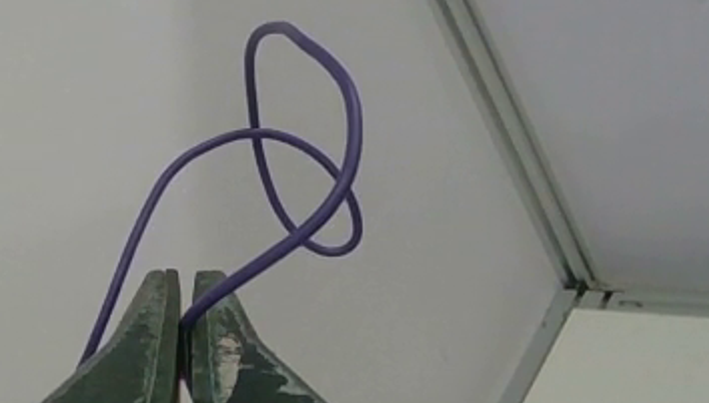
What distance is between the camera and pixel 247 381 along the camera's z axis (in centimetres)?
9.4

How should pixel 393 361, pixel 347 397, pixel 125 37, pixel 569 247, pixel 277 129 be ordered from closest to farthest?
pixel 125 37, pixel 277 129, pixel 347 397, pixel 393 361, pixel 569 247

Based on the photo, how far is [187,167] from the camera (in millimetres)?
614

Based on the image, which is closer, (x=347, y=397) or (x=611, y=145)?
(x=347, y=397)

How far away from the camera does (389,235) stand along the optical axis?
784 millimetres

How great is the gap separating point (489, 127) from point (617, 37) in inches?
6.18

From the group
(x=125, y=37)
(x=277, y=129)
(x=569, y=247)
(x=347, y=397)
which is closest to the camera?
(x=125, y=37)

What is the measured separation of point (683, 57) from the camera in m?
0.79

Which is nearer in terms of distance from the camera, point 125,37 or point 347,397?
point 125,37

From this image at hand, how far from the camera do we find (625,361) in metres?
0.86

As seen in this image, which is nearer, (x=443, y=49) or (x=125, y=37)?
(x=125, y=37)

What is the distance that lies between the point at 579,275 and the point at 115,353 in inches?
37.27

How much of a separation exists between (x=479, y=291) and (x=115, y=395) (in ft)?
2.67

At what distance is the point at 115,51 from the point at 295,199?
19.8 cm

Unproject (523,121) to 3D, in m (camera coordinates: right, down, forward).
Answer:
(0.165, -0.081, 0.915)

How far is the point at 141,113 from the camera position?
585 mm

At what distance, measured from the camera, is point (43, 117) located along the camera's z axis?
52.8 centimetres

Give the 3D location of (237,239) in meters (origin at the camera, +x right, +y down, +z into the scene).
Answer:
(-0.090, 0.029, 0.649)

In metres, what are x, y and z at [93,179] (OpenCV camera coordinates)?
(-0.174, -0.014, 0.555)

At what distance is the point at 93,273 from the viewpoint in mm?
553

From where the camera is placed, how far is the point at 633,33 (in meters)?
0.80

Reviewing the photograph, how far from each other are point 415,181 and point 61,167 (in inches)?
14.55

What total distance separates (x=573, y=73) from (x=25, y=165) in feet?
1.76
